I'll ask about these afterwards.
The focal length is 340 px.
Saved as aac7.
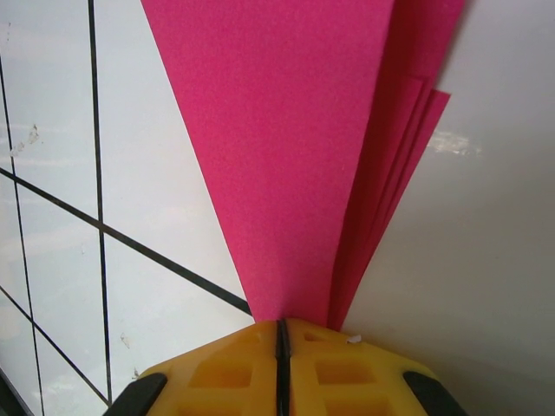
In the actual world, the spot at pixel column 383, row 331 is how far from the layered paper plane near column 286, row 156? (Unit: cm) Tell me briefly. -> Just about 4.5 centimetres.
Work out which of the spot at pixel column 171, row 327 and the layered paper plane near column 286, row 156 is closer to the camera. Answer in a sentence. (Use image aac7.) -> The layered paper plane near column 286, row 156 is the nearer one.
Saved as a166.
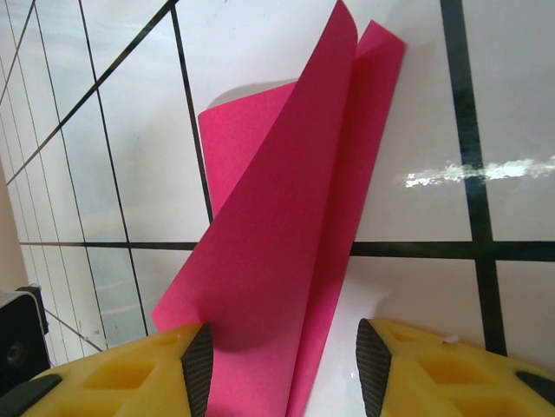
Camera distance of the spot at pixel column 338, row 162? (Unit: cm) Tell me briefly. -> Estimated at 8.9 centimetres.
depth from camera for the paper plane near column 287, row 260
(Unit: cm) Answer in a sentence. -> The depth is 9.4 centimetres.
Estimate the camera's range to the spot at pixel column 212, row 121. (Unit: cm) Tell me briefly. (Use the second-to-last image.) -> About 9.0 centimetres from the camera.
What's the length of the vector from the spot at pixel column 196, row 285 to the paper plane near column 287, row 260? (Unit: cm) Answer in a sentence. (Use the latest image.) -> It comes to 2.8 centimetres.
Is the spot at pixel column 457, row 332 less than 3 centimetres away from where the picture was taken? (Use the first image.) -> Nope.
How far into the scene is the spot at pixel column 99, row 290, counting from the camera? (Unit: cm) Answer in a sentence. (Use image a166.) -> The depth is 28.1 centimetres.
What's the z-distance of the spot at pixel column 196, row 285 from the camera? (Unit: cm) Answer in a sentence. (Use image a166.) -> The spot at pixel column 196, row 285 sits about 10.0 centimetres away.
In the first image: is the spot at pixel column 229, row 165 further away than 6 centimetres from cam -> Yep.
